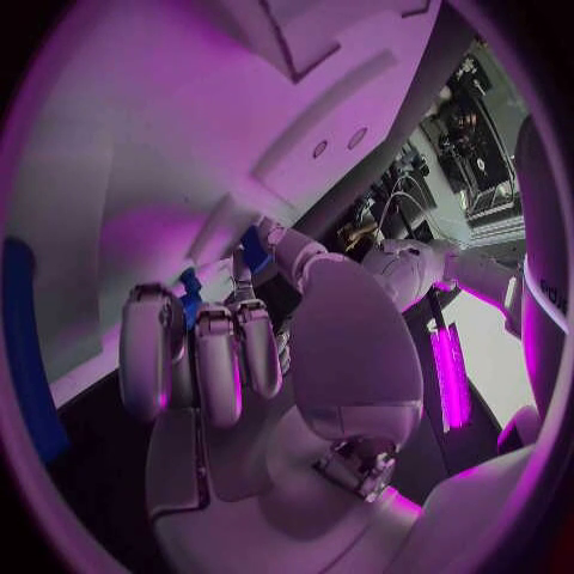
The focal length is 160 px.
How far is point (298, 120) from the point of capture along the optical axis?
2.79 inches

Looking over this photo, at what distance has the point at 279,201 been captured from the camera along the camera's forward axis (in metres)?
0.139

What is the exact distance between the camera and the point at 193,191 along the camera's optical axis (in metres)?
0.066

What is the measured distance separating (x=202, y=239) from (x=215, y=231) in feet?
0.036

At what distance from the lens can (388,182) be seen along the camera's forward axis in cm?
54.3

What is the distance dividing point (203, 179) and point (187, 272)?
0.073 meters

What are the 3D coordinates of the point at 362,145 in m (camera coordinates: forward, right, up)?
(0.135, 0.087, 0.123)

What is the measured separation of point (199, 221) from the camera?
8.7 cm

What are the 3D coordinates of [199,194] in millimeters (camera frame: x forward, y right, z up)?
(70, -42, 38)

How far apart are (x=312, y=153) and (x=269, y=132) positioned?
0.041 meters

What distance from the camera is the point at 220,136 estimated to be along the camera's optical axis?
0.053 meters

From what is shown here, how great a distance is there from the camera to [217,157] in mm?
60

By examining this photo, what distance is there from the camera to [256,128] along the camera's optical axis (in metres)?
0.061

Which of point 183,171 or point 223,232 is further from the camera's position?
point 223,232

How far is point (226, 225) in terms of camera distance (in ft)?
0.330

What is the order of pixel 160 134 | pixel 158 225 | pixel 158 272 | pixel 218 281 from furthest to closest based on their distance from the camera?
pixel 218 281 > pixel 158 272 > pixel 158 225 > pixel 160 134

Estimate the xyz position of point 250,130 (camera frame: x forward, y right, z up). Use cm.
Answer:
(6.0, -1.5, 5.8)

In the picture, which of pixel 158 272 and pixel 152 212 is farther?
pixel 158 272

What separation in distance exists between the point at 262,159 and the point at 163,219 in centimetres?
6.0

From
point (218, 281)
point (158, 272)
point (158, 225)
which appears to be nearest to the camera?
point (158, 225)

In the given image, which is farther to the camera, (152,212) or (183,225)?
(183,225)

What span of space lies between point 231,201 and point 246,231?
0.128 feet

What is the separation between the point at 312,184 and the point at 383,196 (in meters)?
0.619
